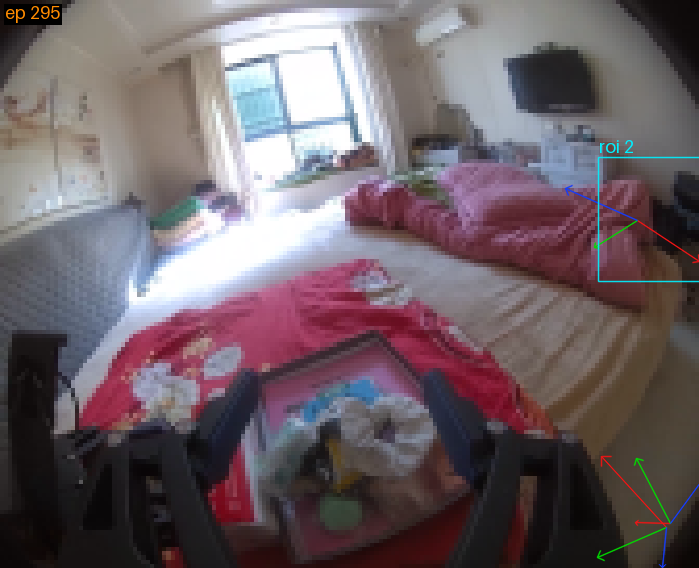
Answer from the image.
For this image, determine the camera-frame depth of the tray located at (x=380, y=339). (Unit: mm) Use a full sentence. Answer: The camera sees the tray located at (x=380, y=339) at a depth of 446 mm.
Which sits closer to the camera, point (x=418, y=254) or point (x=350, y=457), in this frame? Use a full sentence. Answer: Of the two, point (x=418, y=254) and point (x=350, y=457), the one nearest the camera is point (x=350, y=457).
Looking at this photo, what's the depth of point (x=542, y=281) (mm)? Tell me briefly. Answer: Point (x=542, y=281) lies at roughly 489 mm from the camera.
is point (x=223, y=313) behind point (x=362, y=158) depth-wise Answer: No
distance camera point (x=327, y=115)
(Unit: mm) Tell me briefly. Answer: The depth of point (x=327, y=115) is 3122 mm.
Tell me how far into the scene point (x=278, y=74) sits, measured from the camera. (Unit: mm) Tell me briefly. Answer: The depth of point (x=278, y=74) is 2645 mm.
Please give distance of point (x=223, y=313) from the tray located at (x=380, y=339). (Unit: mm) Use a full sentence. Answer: From point (x=223, y=313) to the tray located at (x=380, y=339) it is 454 mm.
